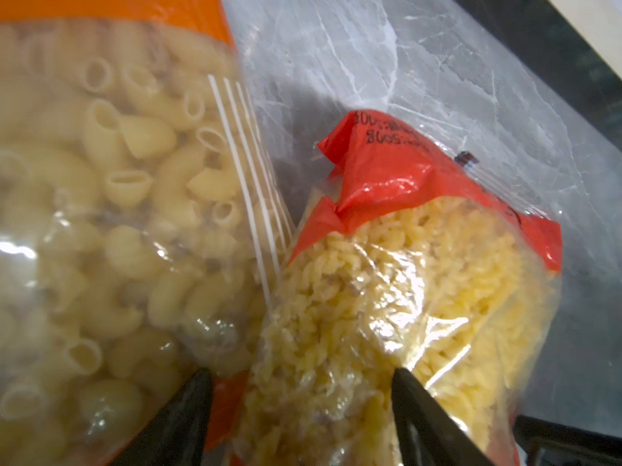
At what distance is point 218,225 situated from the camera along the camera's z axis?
0.080 meters

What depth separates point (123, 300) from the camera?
0.067 meters

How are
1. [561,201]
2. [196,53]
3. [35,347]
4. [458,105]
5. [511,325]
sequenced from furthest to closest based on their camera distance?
[561,201] → [458,105] → [511,325] → [196,53] → [35,347]

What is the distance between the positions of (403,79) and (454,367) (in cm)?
15.7

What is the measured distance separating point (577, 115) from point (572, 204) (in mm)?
86

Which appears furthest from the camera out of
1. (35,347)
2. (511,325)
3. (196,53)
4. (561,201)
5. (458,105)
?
(561,201)

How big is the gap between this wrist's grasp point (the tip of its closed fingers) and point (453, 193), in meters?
0.085

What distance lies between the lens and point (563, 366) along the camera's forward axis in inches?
8.17

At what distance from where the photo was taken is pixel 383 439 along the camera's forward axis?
78 mm

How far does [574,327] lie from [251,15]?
31.5 cm

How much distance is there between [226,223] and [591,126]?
14.28 inches

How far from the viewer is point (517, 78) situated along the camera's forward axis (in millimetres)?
220

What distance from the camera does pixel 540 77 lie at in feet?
0.767

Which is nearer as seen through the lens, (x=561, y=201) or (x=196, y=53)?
(x=196, y=53)

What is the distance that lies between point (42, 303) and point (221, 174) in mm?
52

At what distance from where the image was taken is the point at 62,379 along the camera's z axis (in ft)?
0.199

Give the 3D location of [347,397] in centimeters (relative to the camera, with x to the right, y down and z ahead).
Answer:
(1.1, 4.6, 7.6)

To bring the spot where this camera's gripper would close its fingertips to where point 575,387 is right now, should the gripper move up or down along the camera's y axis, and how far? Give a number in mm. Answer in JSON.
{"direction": "down", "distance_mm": 63}

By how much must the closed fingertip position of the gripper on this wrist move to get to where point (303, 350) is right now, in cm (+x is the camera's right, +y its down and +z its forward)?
(0.1, -1.9, -1.6)

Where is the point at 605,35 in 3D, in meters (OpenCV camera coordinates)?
(0.172, -0.108, 0.158)

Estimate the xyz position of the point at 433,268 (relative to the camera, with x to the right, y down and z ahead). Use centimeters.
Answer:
(4.2, 1.2, 9.0)

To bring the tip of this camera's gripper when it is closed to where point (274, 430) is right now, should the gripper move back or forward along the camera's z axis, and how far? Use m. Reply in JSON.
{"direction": "back", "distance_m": 0.018}

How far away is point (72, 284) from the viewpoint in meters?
0.062

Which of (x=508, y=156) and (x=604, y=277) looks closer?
(x=508, y=156)

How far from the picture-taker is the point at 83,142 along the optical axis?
0.063 meters

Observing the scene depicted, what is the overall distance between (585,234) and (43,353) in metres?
0.358
